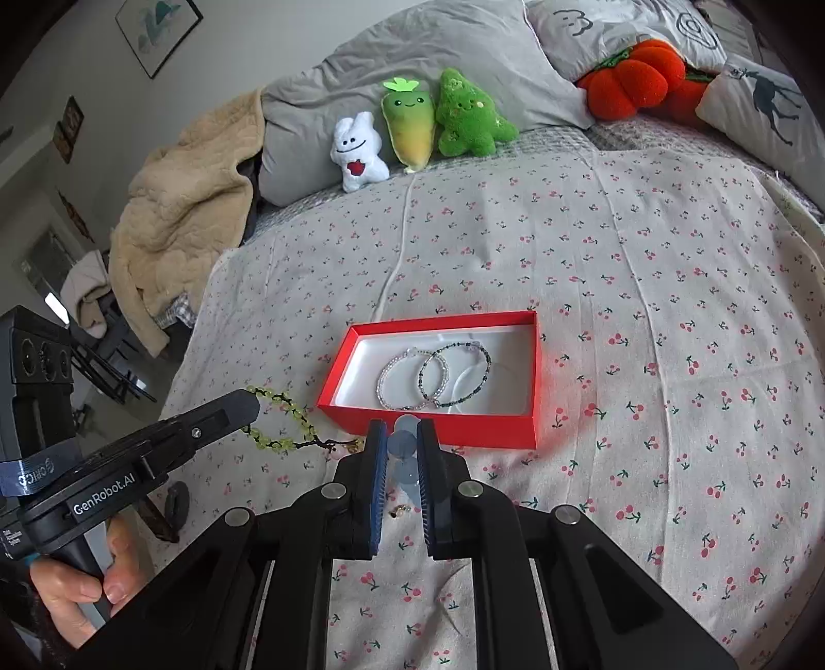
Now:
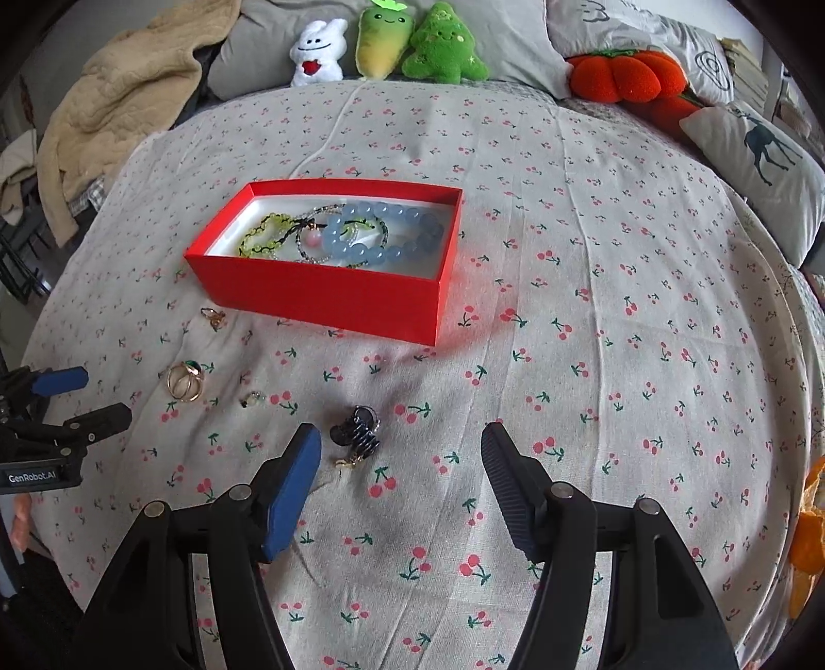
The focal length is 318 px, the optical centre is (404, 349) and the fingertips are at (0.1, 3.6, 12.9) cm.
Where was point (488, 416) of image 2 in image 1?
[581, 498]
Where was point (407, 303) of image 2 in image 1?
[511, 428]
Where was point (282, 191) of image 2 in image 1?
[384, 330]
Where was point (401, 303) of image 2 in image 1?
[507, 428]
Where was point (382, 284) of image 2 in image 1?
[491, 420]
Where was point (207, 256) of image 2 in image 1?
[341, 407]
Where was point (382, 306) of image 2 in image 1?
[492, 432]
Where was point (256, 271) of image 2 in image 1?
[388, 418]
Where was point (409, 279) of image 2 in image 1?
[510, 416]
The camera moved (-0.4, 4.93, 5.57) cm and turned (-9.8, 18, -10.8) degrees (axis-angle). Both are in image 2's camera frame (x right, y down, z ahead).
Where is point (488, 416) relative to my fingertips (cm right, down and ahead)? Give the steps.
In image 1: (581, 498)
Lens distortion: too large to triangulate
Estimated depth ~ 17.0 cm
Right of the camera ~ 4.7 cm
Down from the camera ~ 3.8 cm
Offset = (right, down, depth) - fingertips = (4.7, 3.8, 17.0) - (0.1, 3.6, 12.9) = (4.6, 0.2, 4.1) cm
Between the fingers? no
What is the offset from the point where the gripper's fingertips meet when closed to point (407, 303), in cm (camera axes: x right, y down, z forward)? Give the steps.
In image 1: (511, 428)
Lens distortion: too large to triangulate
Estimated depth ~ 16.7 cm
Right of the camera = (x - centre x) * depth / focal length = (407 - 404) * 16.7 / 318 = 0.2 cm
Down from the camera = (y - centre y) * depth / focal length = (303 - 349) * 16.7 / 318 = -2.4 cm
Offset = (right, down, depth) - fingertips = (0.2, -2.4, 16.7) - (0.1, 3.6, 12.9) = (0.1, -6.0, 3.8) cm
Between the fingers? no
